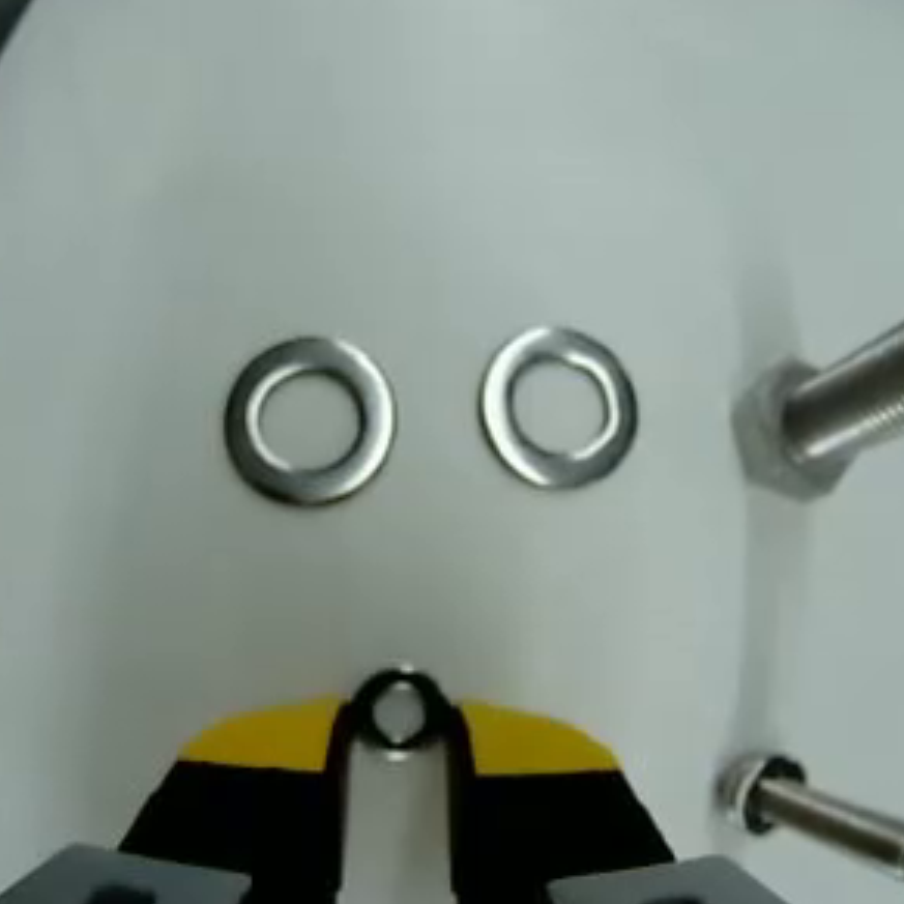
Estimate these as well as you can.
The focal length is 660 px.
Which side of the large bolt @ x=803, y=424, right or left from the camera's view, is nearer to the small washer @ x=299, y=358 for a hand to reach in?
[A] right
[B] left
-> [B]
To get the small washer @ x=299, y=358 more centred, should the arm rotate the camera a bit right?
[A] no
[B] yes
-> [A]
